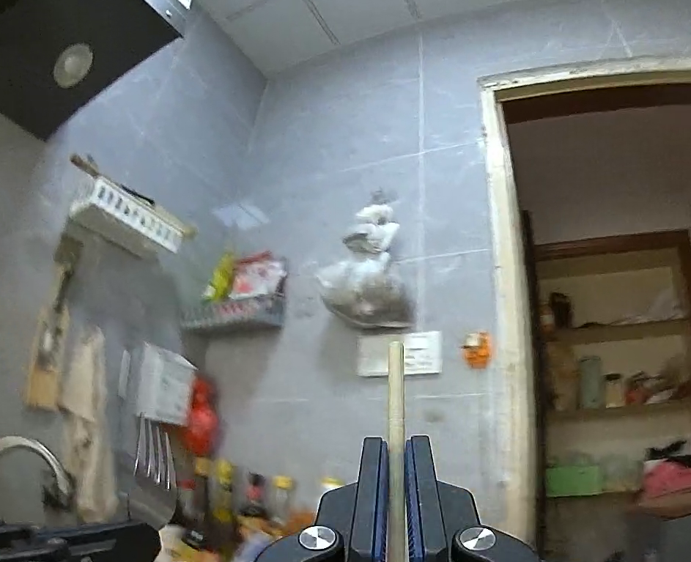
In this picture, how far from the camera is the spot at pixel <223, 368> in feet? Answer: Approx. 3.7 ft
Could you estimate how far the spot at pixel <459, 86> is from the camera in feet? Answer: Approx. 3.7 ft
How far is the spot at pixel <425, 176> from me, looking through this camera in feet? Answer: Approx. 3.4 ft
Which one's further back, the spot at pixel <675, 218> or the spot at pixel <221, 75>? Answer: The spot at pixel <675, 218>
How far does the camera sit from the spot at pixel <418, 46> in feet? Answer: Approx. 4.2 ft
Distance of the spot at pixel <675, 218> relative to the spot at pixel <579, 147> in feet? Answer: Approx. 2.1 ft
